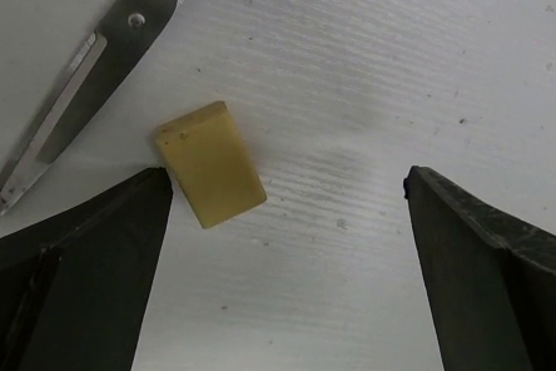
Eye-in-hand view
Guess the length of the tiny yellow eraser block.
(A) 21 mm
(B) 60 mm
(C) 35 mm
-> (C)
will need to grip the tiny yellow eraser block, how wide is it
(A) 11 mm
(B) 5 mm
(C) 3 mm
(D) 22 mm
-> (D)
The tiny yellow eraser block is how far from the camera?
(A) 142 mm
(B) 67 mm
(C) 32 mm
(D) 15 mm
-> (A)
